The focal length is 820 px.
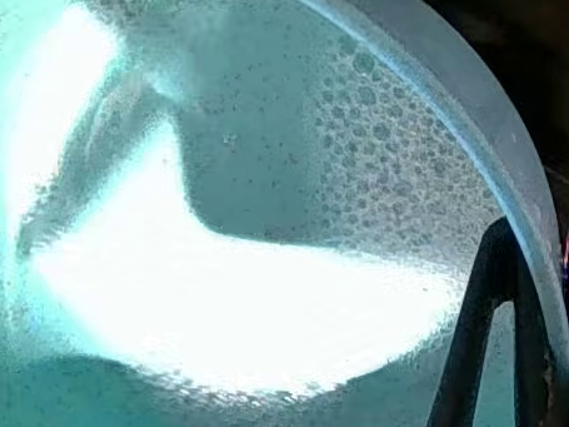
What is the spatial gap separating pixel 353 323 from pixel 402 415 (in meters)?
0.023

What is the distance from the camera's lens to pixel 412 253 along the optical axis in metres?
0.167

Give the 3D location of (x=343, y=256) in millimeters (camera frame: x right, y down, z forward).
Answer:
(13, 9, 174)

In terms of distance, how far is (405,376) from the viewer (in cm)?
17.5

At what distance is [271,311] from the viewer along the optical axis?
183 millimetres

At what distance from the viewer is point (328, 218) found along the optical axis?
17.2cm

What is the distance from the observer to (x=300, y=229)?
175mm

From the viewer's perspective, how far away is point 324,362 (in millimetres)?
182

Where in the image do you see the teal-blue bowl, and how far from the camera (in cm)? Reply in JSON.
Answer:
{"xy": [75, 312], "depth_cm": 18.9}

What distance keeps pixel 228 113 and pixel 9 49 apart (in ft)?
0.130

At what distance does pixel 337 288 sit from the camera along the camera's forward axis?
0.579ft

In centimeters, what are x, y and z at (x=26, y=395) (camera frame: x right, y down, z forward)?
(-5.2, 3.8, 18.4)

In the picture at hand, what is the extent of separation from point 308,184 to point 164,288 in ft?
0.134

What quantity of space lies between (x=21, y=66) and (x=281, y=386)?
0.272 feet

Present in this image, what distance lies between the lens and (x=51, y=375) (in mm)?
188
